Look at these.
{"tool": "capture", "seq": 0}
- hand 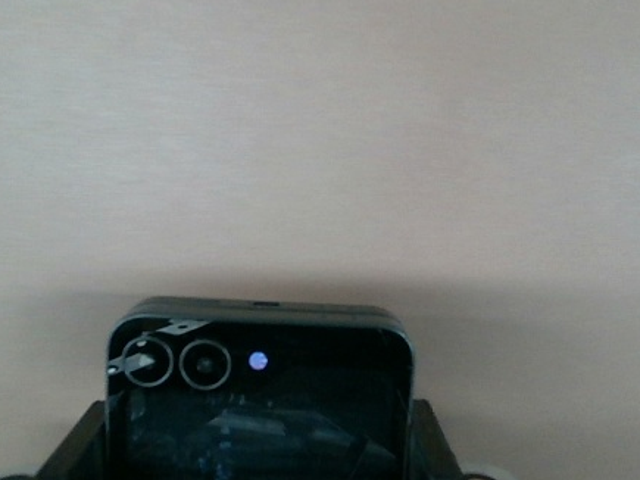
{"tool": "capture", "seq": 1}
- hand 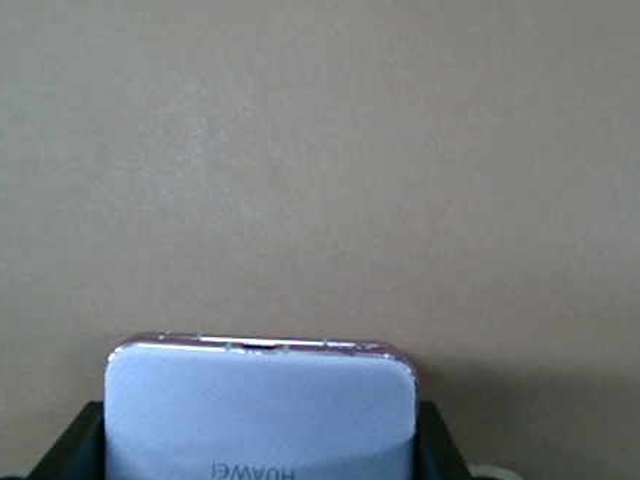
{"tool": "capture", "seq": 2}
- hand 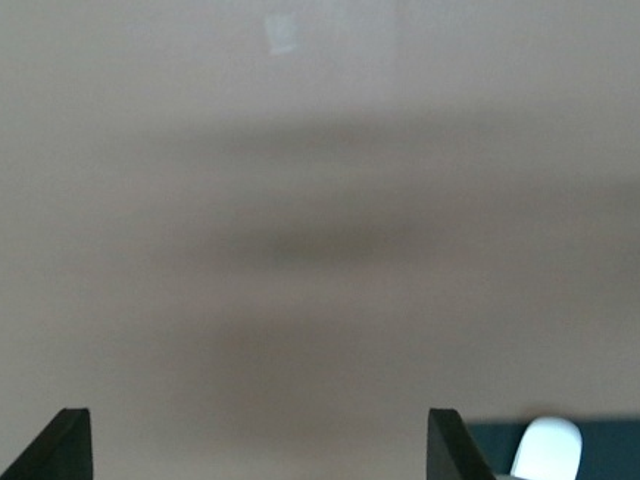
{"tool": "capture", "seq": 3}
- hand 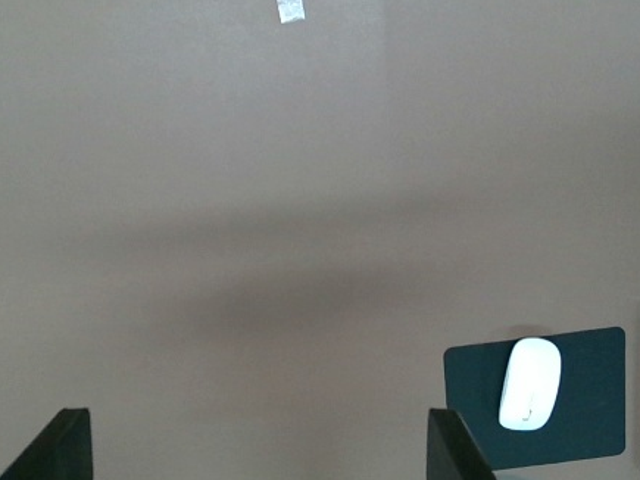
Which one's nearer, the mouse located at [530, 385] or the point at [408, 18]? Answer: the point at [408, 18]
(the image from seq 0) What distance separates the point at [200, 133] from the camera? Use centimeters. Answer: 18.1 cm
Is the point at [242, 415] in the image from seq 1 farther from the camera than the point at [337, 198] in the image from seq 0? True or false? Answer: false
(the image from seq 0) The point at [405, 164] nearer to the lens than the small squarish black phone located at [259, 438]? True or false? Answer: false
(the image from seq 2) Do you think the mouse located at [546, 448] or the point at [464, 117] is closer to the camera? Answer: the point at [464, 117]
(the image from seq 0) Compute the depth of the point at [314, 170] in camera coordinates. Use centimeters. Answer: 18.6 cm
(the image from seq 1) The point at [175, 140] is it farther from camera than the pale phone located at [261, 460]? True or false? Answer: true
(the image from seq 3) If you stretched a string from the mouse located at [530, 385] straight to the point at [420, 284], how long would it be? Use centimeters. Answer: 16.9 cm
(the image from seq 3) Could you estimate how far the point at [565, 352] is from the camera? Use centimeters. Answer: 66.4 cm
